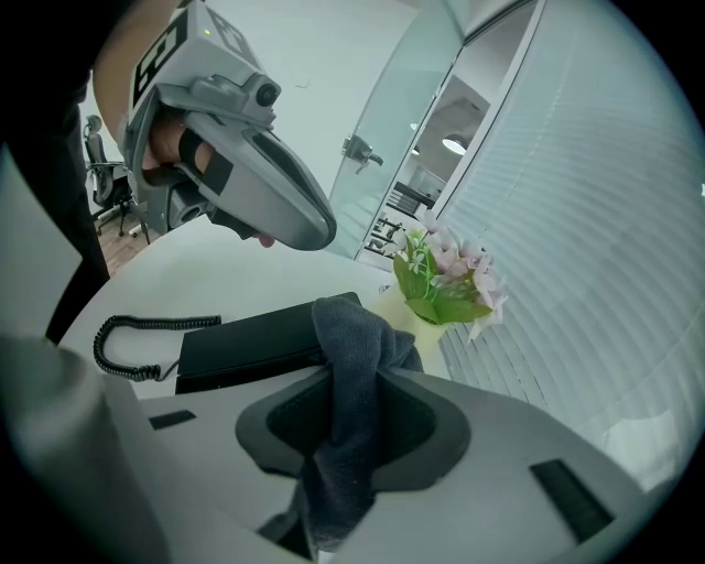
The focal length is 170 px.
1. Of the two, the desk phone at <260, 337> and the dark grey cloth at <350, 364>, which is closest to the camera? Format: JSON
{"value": "dark grey cloth"}
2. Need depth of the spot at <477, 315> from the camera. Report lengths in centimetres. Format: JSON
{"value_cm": 17}
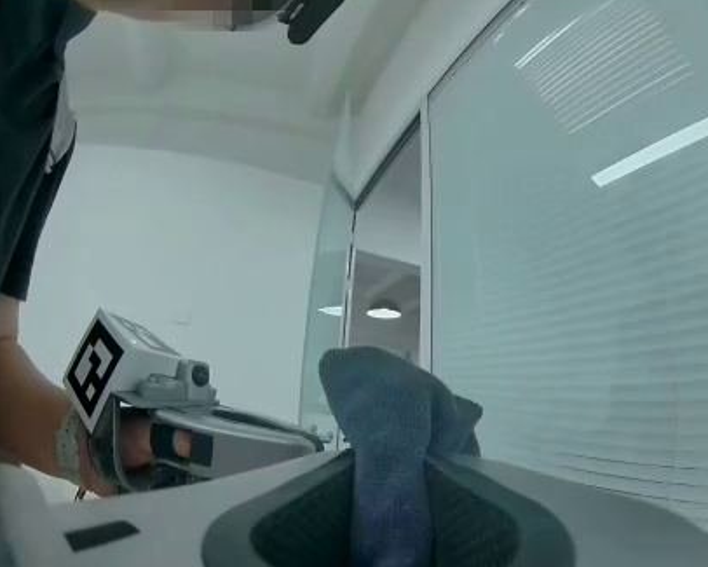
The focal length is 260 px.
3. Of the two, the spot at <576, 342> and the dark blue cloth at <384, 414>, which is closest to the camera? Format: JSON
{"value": "dark blue cloth at <384, 414>"}
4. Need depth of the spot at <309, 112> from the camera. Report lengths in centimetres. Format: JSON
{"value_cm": 203}
